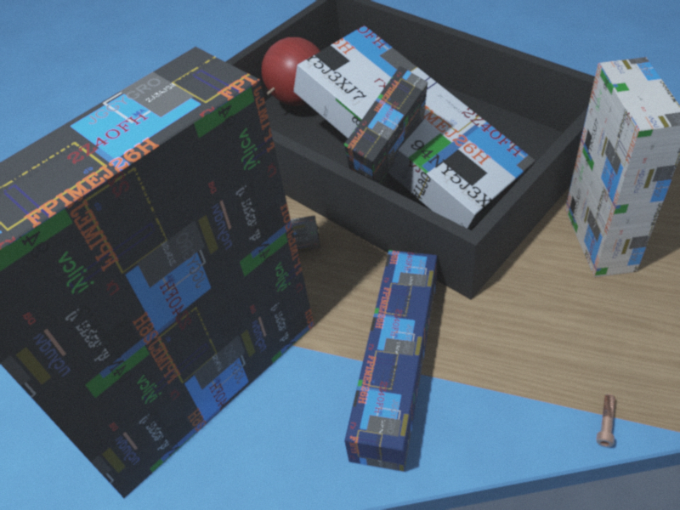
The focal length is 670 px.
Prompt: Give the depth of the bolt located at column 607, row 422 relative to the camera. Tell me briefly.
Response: Looks like 50.4 centimeters.

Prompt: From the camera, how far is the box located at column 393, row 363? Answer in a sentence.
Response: It's about 52.3 centimeters away.

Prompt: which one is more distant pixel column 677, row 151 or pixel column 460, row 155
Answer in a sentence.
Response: Pixel column 460, row 155 sits farther back.

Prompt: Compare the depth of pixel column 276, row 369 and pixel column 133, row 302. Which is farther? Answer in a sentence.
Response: My answer is pixel column 276, row 369.

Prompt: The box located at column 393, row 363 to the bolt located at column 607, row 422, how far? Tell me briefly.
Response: Roughly 16.7 centimeters in a straight line.

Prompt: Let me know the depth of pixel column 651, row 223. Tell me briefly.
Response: 55.5 centimeters, roughly.

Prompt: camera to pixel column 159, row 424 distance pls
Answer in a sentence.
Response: Its depth is about 49.9 centimeters.

